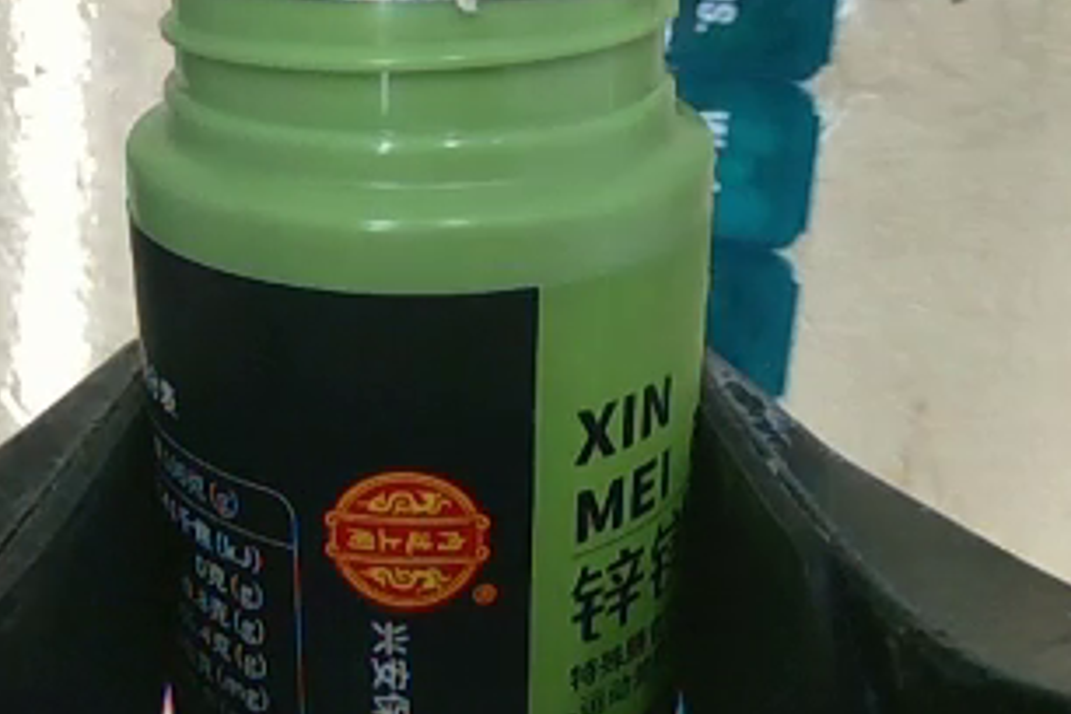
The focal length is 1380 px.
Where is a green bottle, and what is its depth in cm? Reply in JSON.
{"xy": [418, 169], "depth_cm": 9.5}
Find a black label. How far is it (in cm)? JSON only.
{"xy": [348, 439], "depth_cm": 10.1}
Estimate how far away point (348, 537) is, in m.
0.10
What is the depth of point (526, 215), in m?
0.10
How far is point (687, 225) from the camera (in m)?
0.11
